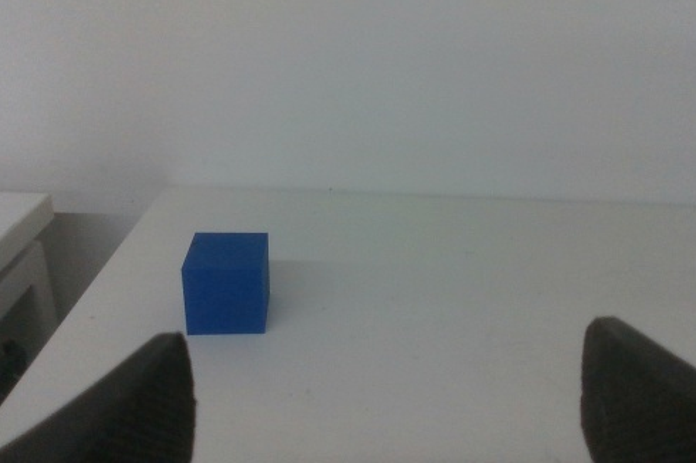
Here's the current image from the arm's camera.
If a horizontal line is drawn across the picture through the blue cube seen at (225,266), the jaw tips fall below it.
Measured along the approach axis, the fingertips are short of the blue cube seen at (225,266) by 28 centimeters.
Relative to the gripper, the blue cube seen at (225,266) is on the left.
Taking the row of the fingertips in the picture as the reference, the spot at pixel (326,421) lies below it.
